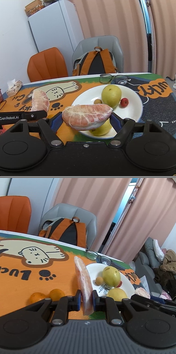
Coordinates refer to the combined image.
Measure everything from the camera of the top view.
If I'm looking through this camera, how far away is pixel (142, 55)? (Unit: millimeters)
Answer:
About 1338 mm.
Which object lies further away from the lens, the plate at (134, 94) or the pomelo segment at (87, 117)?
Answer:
The plate.
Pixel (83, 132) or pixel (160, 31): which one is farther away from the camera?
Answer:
Pixel (160, 31).
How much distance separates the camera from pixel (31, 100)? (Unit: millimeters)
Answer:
About 468 mm.
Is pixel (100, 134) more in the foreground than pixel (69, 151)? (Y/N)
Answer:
N.
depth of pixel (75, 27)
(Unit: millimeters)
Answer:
About 1065 mm.
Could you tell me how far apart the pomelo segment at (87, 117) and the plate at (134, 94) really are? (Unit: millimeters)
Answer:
About 215 mm.
